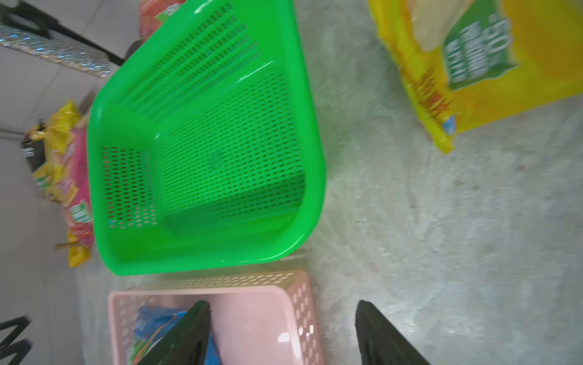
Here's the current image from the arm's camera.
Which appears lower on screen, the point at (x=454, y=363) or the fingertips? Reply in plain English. The point at (x=454, y=363) is lower in the picture.
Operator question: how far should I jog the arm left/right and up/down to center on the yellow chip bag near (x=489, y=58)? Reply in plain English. About 0.137 m right and 0.102 m up.
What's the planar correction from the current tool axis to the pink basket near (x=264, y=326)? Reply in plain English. Move the gripper 0.028 m left and 0.203 m down.
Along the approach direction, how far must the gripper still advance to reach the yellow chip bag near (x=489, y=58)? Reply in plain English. 0.098 m forward.
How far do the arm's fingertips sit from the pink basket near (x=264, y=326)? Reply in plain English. roughly 0.238 m
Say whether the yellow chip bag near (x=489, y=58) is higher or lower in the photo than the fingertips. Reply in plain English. The yellow chip bag near (x=489, y=58) is higher in the photo.
